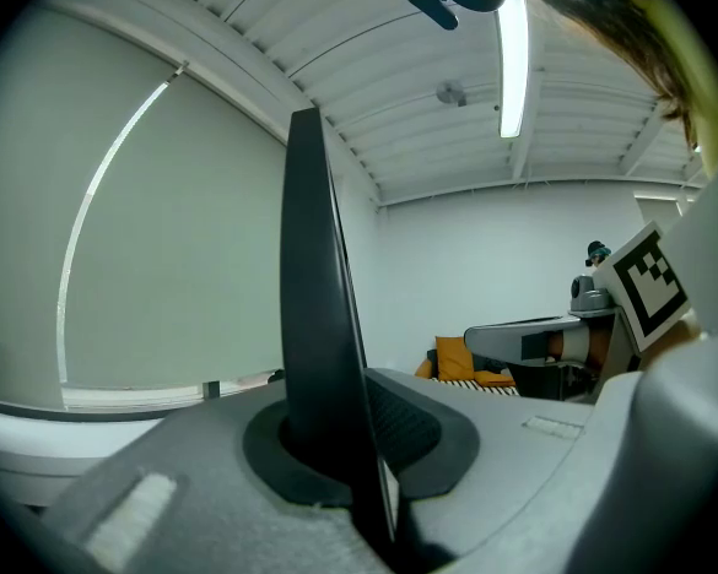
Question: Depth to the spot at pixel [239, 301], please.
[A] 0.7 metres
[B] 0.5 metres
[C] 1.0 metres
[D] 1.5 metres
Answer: [C] 1.0 metres

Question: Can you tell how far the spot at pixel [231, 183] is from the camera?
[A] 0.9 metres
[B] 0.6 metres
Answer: [A] 0.9 metres

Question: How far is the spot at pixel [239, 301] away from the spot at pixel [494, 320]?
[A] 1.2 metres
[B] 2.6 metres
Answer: [B] 2.6 metres

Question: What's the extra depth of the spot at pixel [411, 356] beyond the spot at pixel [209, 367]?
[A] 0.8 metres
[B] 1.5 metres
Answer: [B] 1.5 metres

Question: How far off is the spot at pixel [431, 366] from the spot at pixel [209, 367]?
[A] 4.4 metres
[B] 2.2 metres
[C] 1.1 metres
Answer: [B] 2.2 metres

